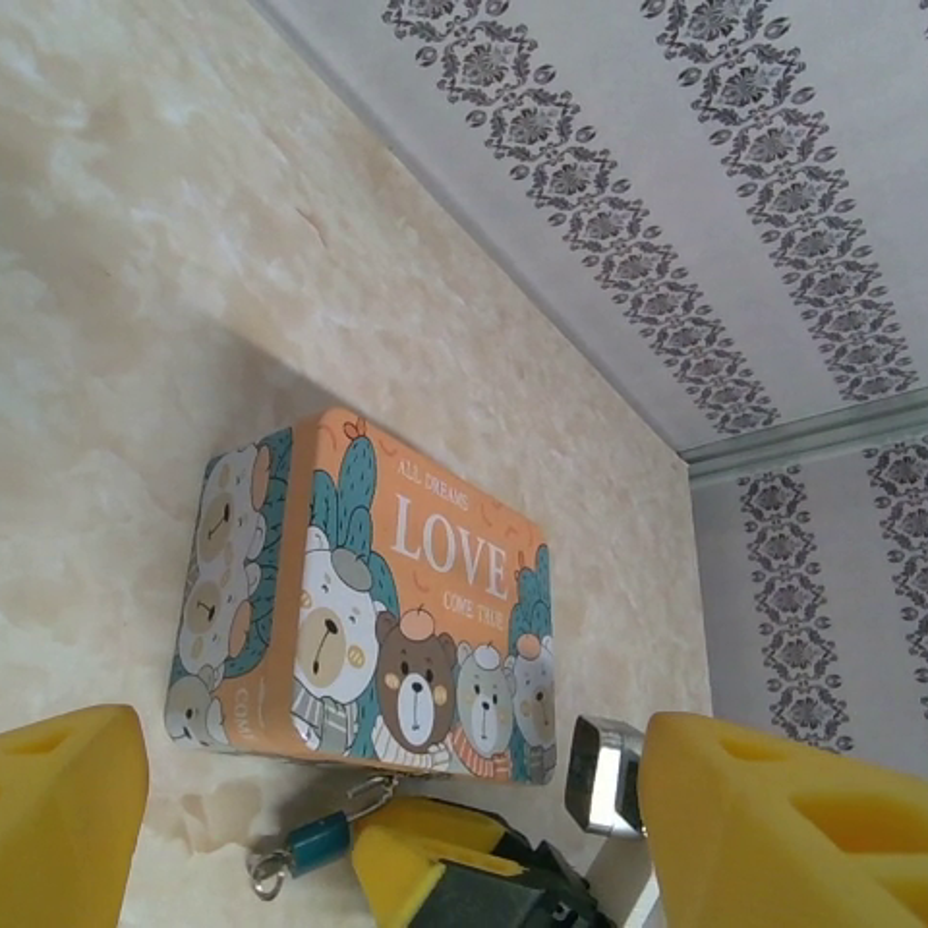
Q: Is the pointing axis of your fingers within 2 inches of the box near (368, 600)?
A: nope
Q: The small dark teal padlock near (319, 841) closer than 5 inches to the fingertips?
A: nope
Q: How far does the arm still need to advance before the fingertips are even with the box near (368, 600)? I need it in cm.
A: around 16.5 centimetres
